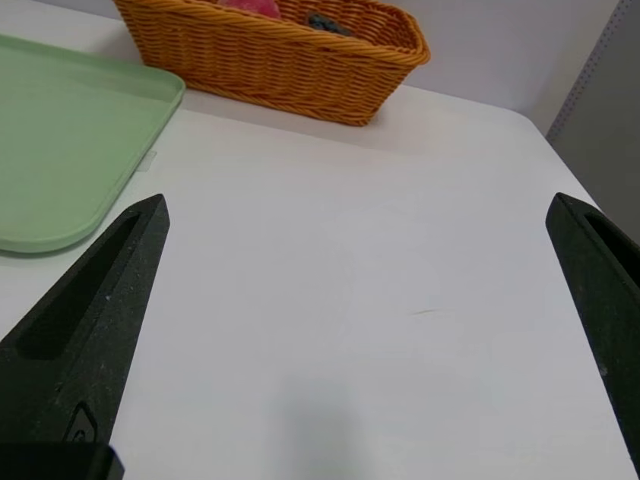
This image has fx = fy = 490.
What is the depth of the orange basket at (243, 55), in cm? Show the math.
Physical span: about 25.3 cm
Opposite edges: (116, 4), (407, 74)
Apparent span = sqrt((407 - 116)^2 + (74 - 4)^2) = 299 px
Distance from the camera = focal length * physical span / apparent span = 490 * 25.3 / 299 = 41.5 cm
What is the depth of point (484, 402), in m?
0.249
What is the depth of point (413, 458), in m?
0.216
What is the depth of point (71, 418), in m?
0.070
